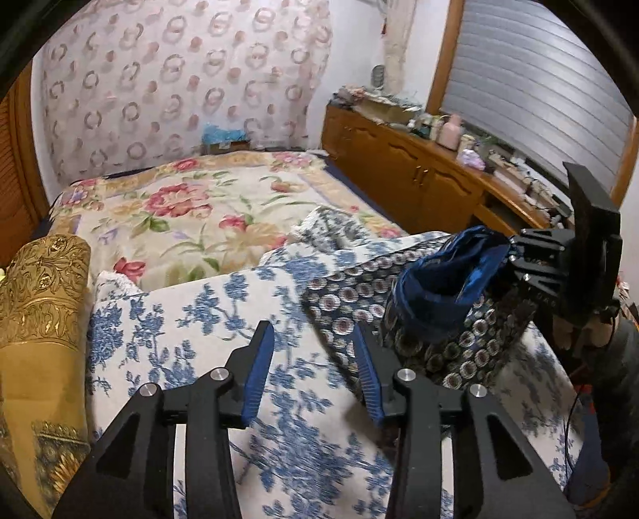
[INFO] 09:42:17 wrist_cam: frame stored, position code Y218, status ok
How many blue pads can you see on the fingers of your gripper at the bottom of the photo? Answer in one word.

Two

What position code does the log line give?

Position code Y218

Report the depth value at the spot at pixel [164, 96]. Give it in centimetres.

115.8 cm

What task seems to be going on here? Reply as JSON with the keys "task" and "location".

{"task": "handling or folding cloth", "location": "on a bed"}

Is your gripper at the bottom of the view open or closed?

Your gripper is open.

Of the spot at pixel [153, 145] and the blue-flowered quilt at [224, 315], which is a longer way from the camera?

the spot at pixel [153, 145]

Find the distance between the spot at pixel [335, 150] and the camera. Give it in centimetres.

187.7 cm

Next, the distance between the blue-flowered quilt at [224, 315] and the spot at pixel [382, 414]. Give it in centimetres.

17.9 cm

